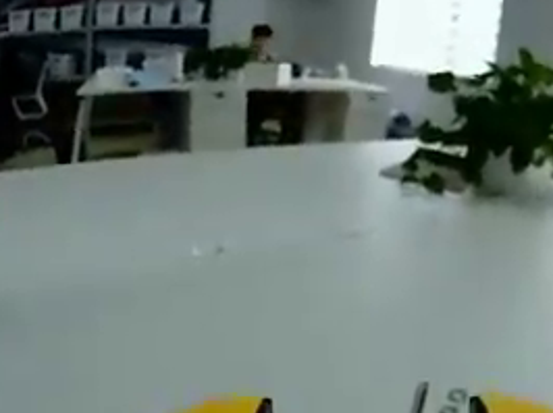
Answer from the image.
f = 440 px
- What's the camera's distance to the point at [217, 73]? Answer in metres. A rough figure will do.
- About 3.47 metres.
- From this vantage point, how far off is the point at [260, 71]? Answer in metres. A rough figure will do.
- It's about 3.17 metres away.
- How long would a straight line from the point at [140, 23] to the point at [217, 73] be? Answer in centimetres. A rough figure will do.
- The distance is about 208 centimetres.
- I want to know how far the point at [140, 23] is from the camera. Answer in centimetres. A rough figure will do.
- The point at [140, 23] sits about 479 centimetres away.
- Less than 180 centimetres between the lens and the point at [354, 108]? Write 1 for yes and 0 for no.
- 0
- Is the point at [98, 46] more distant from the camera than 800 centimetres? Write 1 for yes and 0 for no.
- 0
